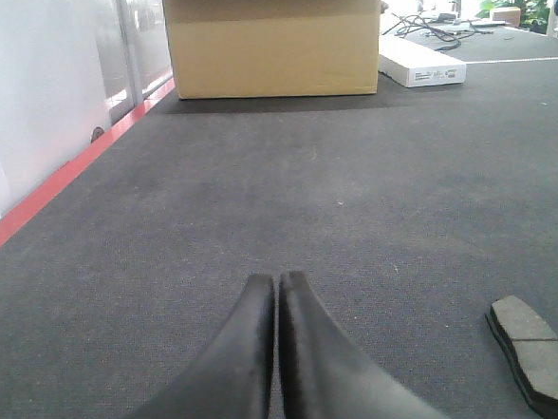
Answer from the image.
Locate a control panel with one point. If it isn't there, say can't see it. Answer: can't see it
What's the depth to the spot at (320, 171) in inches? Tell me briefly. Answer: Seen from the camera, the spot at (320, 171) lies at a depth of 25.7 in.
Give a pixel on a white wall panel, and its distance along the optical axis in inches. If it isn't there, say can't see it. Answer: (40, 104), 29.0 in
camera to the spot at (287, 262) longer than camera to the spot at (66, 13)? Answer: No.
